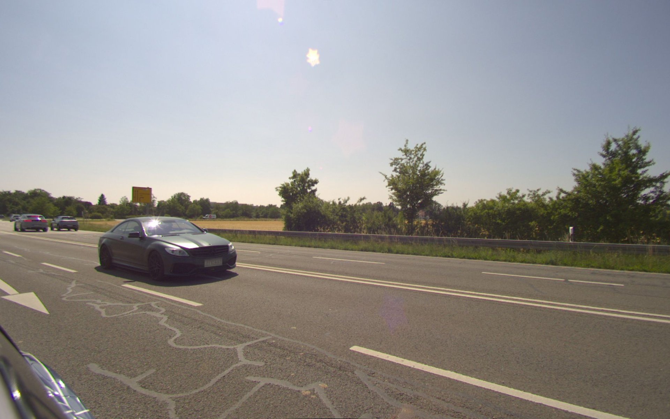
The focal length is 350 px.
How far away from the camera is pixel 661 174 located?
14.9m

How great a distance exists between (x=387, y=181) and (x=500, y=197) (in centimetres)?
664

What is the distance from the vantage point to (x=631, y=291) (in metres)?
6.84

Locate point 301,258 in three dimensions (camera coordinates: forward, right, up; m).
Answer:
(12.52, -1.03, -1.77)

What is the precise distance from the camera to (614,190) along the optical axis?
14783mm

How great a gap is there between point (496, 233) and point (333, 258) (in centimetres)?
999

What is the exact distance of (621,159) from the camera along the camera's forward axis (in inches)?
619

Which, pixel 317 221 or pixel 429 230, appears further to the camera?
pixel 317 221

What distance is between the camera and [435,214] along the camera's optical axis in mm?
21067

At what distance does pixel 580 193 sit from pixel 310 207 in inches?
599

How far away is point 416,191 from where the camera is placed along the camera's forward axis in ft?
67.6

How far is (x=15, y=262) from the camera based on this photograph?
37.9 ft

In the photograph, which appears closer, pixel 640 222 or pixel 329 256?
pixel 329 256

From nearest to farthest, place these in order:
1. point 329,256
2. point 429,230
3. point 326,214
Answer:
1. point 329,256
2. point 429,230
3. point 326,214

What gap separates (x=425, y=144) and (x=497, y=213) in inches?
226

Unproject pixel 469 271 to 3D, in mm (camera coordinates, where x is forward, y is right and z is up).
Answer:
(9749, 3910, -1715)

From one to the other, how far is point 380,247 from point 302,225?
903 cm

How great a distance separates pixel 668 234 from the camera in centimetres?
1450

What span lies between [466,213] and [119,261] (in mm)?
17365

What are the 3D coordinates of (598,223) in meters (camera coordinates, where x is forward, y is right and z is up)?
(15.90, 12.29, -0.68)

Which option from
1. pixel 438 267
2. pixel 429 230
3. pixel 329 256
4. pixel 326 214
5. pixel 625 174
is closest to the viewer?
pixel 438 267

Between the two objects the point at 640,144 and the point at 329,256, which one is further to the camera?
the point at 640,144

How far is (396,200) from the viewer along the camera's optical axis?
22550mm
